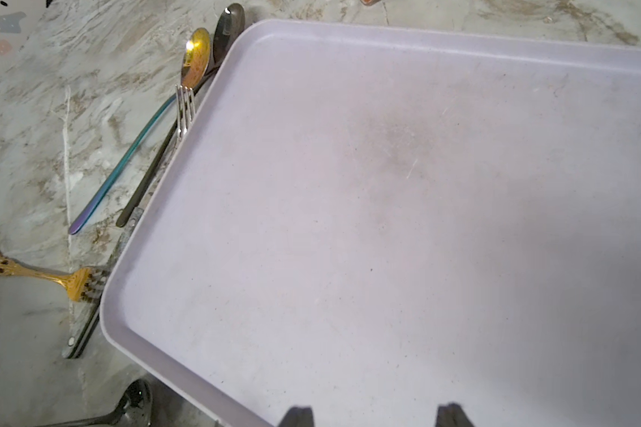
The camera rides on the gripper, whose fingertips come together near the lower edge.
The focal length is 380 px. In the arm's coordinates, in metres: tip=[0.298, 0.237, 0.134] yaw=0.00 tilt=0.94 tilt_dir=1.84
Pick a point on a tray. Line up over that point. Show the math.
Tray: pixel (502, 225)
Where the gripper would land: (454, 410)
Error right in the picture ≈ 0.035 m
Error up in the picture ≈ 0.089 m
Picture right, in the arm's axes = (cos(yaw), sin(yaw)) = (cos(0.00), sin(0.00)) = (1.000, 0.000)
Picture up, in the arm's axes = (-sin(yaw), cos(yaw)) = (0.000, 1.000)
Move = error right · picture right + error up · picture up = 0.035 · (1.000, 0.000) + 0.089 · (0.000, 1.000) = (0.035, 0.089) m
New position = tip + move = (0.298, 0.237) + (0.035, 0.089) = (0.333, 0.326) m
Distance to move = √(0.035² + 0.089²) = 0.096 m
Lined up to begin with (within 0.02 m)? 0.096 ≥ 0.02, so no
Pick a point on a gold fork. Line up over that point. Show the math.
Gold fork: pixel (84, 284)
Where the gripper would land: (454, 410)
Error right in the picture ≈ -0.291 m
Error up in the picture ≈ 0.081 m
Picture right, in the arm's axes = (cos(yaw), sin(yaw)) = (cos(0.00), sin(0.00)) = (1.000, 0.000)
Picture up, in the arm's axes = (-sin(yaw), cos(yaw)) = (0.000, 1.000)
Move = error right · picture right + error up · picture up = -0.291 · (1.000, 0.000) + 0.081 · (0.000, 1.000) = (-0.291, 0.081) m
New position = tip + move = (0.298, 0.237) + (-0.291, 0.081) = (0.007, 0.318) m
Distance to move = √((-0.291)² + 0.081²) = 0.302 m
Lined up to begin with (within 0.02 m)? 0.302 ≥ 0.02, so no
